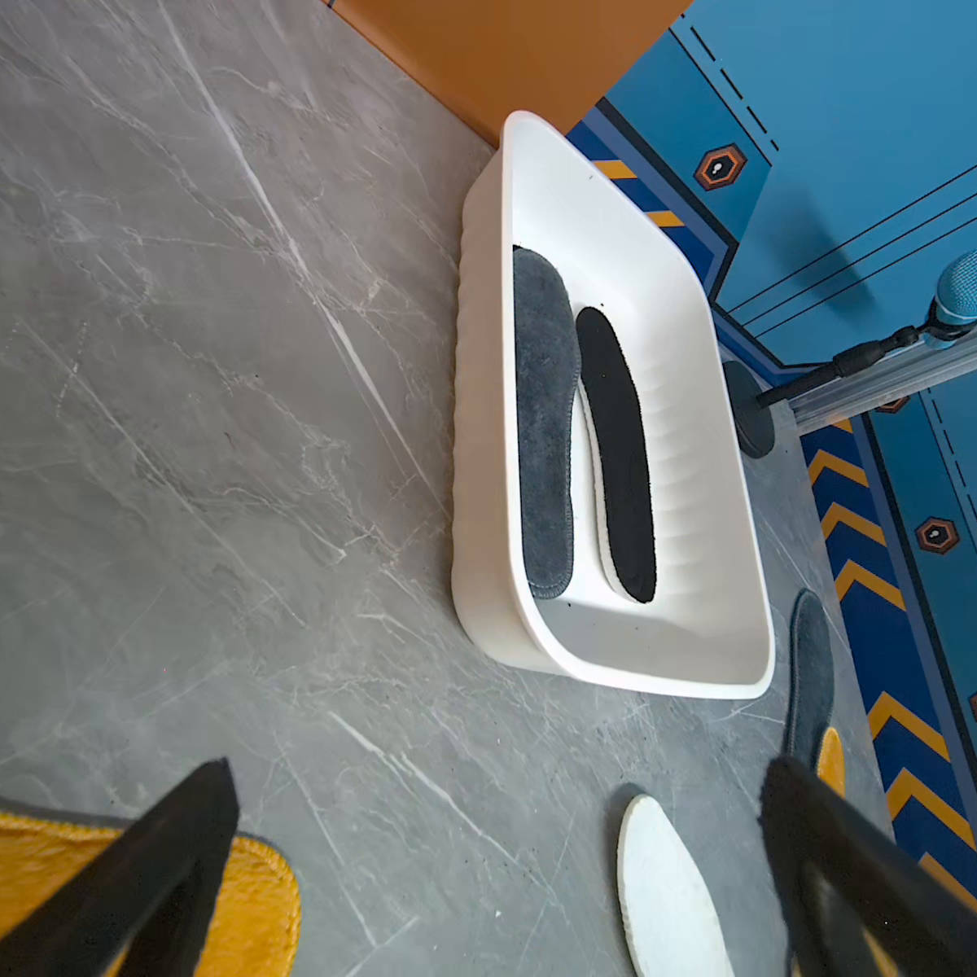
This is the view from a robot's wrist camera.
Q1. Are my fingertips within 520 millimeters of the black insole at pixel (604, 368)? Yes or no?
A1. Yes

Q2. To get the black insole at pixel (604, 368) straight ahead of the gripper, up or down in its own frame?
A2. Down

